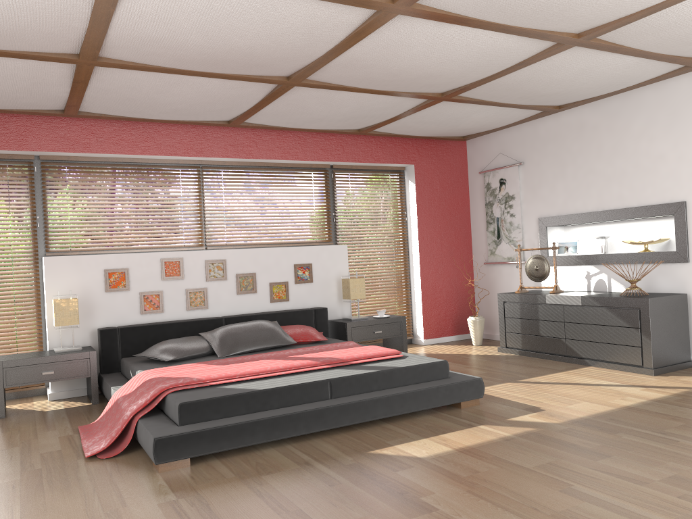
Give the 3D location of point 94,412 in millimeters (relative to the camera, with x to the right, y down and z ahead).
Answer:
(-1882, 1144, 4480)

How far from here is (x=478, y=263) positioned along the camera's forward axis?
7.26m

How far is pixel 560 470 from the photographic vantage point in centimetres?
280

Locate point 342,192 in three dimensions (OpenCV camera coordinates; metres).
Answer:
(-0.03, -0.75, 6.71)

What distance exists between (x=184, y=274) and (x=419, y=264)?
2.75 meters

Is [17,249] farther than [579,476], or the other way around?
[17,249]

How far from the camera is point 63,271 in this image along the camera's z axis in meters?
5.08

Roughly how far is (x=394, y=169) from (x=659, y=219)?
9.34ft

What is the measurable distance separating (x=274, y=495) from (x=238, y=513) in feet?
0.72

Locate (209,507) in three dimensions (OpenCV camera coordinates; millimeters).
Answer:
(-592, 1071, 2593)

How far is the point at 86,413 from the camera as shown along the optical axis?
14.7 feet

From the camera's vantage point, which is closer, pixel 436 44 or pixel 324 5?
pixel 324 5

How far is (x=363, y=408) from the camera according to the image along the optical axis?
11.9 feet

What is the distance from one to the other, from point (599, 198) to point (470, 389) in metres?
2.75

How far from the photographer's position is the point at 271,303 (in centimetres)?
597

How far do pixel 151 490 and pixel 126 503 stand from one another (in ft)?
0.51

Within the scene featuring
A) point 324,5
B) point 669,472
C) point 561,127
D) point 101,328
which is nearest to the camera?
point 669,472

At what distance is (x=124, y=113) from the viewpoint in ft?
16.4

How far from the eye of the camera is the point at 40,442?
3740 millimetres

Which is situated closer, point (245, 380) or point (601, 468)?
point (601, 468)

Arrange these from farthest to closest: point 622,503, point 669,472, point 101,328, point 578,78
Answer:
point 101,328, point 578,78, point 669,472, point 622,503

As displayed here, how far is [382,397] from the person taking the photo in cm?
369

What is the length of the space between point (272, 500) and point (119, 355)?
2.95 m
